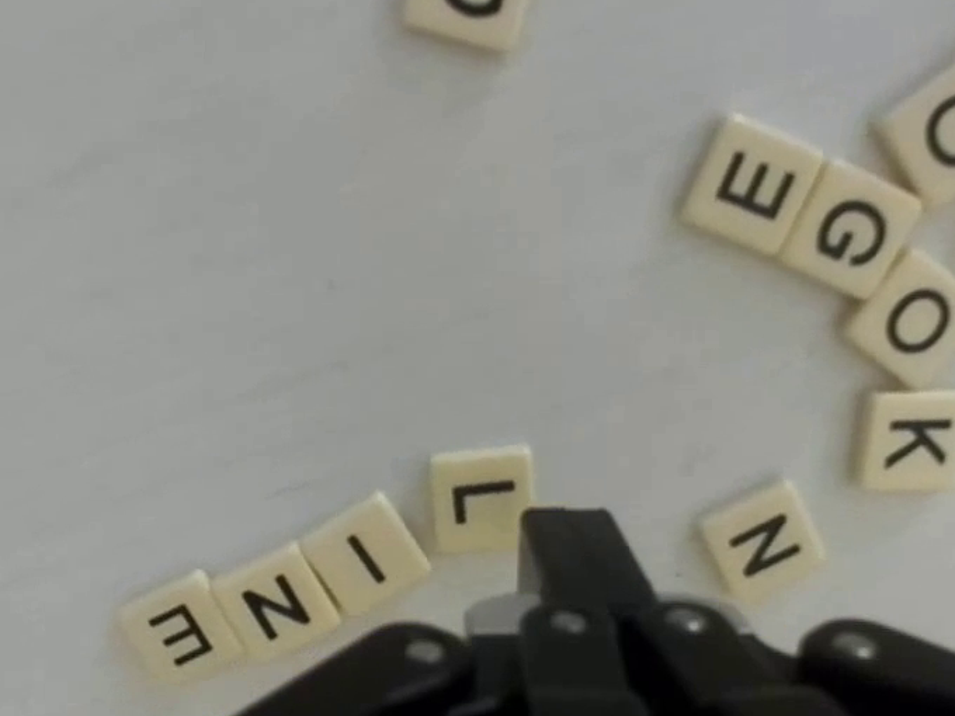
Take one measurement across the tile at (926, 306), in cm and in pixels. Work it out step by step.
True size ≈ 1.9 cm
Opposite edges: (880, 364), (952, 275)
Size in the image = √((952 − 880)² + (364 − 275)²) = 114 px
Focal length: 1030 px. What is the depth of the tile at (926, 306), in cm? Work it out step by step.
Distance = focal length × true size ÷ size in the image = 1030 × 1.9 ÷ 114 = 17.2 cm
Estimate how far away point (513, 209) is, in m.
0.175
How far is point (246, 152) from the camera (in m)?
0.170
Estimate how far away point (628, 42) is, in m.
0.167
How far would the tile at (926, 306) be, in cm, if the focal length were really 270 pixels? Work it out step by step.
Distance = focal length × true size ÷ size in the image = 270 × 1.9 ÷ 114 = 4.5 cm
